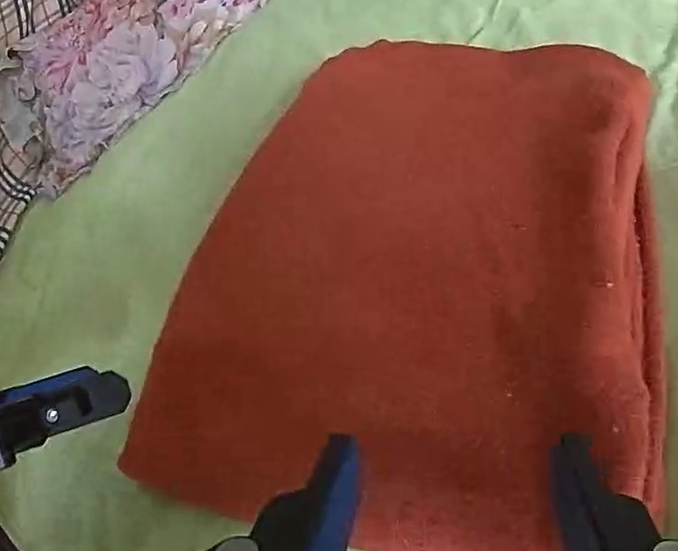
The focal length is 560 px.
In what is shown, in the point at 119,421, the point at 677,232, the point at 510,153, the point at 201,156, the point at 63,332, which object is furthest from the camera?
the point at 201,156

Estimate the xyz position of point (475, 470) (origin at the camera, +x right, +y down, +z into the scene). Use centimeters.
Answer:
(3.8, 5.5, 14.8)

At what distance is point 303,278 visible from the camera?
25.1 cm

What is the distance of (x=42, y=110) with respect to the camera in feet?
2.132

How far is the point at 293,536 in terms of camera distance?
85 mm

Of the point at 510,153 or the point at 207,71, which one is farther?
the point at 207,71

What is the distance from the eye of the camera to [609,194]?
0.619ft

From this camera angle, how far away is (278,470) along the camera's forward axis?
0.190 meters

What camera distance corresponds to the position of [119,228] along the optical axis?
20.22 inches

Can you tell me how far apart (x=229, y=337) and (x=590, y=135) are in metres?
0.183

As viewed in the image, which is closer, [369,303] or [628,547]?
[628,547]

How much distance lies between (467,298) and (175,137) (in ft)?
1.521

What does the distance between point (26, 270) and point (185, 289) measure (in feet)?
1.287

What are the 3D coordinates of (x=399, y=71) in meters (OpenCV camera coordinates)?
(0.035, -0.130, 0.338)

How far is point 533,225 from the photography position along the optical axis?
197mm

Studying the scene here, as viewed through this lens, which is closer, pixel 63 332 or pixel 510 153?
pixel 510 153

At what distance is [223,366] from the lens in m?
0.240

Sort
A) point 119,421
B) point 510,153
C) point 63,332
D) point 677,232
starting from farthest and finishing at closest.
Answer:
point 63,332, point 119,421, point 510,153, point 677,232

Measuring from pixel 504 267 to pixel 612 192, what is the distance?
52 mm

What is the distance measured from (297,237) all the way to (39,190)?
550mm

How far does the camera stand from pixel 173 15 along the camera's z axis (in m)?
0.669

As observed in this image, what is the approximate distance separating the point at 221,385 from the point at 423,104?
0.185 metres

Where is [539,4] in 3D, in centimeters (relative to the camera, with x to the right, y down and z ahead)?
(14.9, -21.9, 38.7)
